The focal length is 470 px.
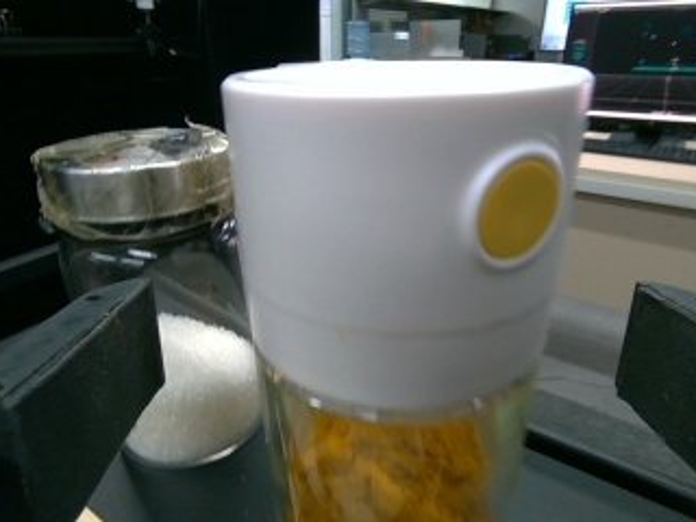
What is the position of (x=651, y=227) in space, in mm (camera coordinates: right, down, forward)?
(841, -94, 1312)

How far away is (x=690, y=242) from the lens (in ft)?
4.192

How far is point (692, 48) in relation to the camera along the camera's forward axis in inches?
59.62

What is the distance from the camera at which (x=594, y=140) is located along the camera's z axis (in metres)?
1.659

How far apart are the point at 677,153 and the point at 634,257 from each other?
0.381 m

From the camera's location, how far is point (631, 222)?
1.334 metres

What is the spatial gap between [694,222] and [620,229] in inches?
6.76

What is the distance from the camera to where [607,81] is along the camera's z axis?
66.55 inches

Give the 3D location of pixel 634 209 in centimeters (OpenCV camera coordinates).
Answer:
(79.6, -14.2, 131.7)

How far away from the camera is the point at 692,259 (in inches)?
50.85

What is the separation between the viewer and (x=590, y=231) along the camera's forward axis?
1.399 meters

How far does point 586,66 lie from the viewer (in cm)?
172.1

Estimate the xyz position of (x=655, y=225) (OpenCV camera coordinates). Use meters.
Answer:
(0.848, -0.099, 1.304)

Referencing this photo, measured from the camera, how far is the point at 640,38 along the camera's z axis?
5.240ft
